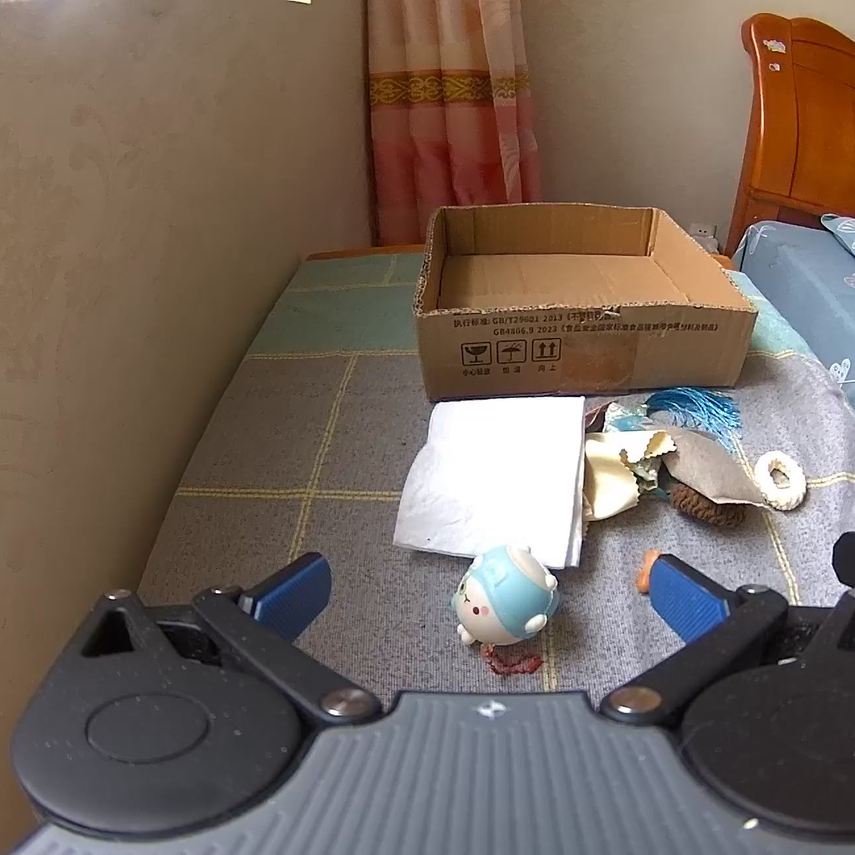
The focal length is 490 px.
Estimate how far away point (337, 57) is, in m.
0.569
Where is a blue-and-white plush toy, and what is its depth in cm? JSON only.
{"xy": [505, 598], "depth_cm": 21.2}
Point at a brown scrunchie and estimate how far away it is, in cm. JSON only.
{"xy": [684, 500], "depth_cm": 27.4}
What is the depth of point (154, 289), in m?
0.291
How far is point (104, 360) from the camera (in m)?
0.243
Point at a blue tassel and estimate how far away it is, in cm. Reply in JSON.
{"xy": [695, 408], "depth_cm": 35.9}
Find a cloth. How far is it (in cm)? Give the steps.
Position in the image: (494, 473)
Edges: (407, 479), (578, 483)
Span in the image = √((578 - 407)² + (483 - 479)²) = 171 px
True span ≈ 9.8 cm
Distance = focal length · true span / span in the image = 490 · 9.8 / 171 = 28.1 cm
